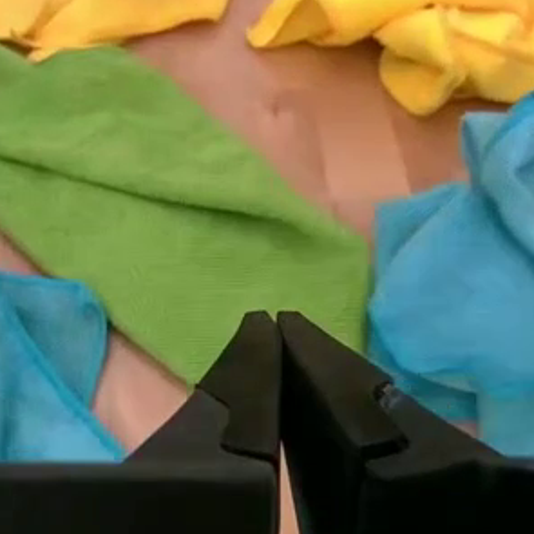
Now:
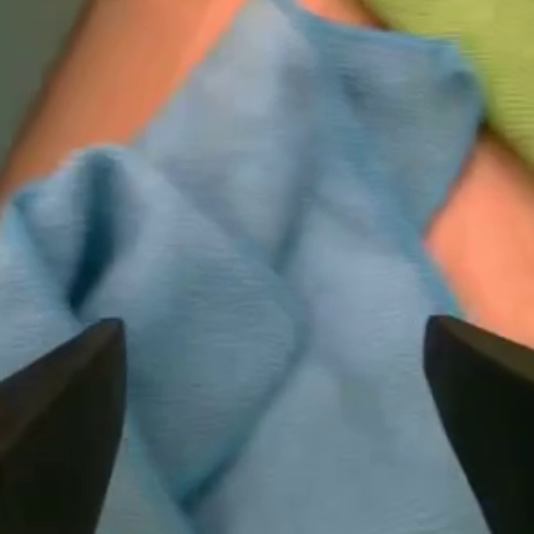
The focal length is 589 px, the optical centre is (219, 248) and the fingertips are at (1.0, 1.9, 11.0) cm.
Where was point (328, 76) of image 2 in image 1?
[10, 319]
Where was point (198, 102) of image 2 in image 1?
out of view
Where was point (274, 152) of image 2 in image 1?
out of view
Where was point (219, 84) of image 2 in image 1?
out of view
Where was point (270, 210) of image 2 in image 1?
out of view
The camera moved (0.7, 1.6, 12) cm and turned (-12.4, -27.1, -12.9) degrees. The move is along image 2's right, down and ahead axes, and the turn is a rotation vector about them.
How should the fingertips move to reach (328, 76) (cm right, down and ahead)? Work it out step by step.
Same point in image 1: (10, 319)
Lens distortion: small
Without the rotation = (10, 319) rotated by (12.4, 27.1, 12.9) degrees = (300, 174)
Shift in y = 174 - 76 = 98 px
Pixels from centre = 174 - 248 = -74 px
Depth = (focal length * move down - pixels from centre * move ahead) / shift = (589 * 1.6 - (-74) * 12) / 98 = (942.4 - (-888)) / 98 = 1830.4 / 98 = 18.7 cm
Right of the camera = (x - centre x) * depth / focal length = (328 - 219) * 18.7 / 589 = 3.5 cm
Down from the camera = (y - centre y) * depth / focal length = (76 - 248) * 18.7 / 589 = -5.5 cm
Offset = (right, down, depth) - fingertips = (3.5, -5.5, 18.7) - (1.0, 1.9, 11.0) = (2.5, -7.4, 7.7) cm
Between the fingers? no
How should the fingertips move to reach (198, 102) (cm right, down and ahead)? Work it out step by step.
Same point in image 1: out of view, so can't triangulate
Estimated depth: about 19.7 cm
Right of the camera = (x - centre x) * depth / focal length = (198 - 219) * 19.7 / 589 = -0.7 cm
Down from the camera = (y - centre y) * depth / focal length = (102 - 248) * 19.7 / 589 = -4.9 cm
Offset = (right, down, depth) - fingertips = (-0.7, -4.9, 19.7) - (1.0, 1.9, 11.0) = (-1.7, -6.8, 8.7) cm
Between the fingers? no
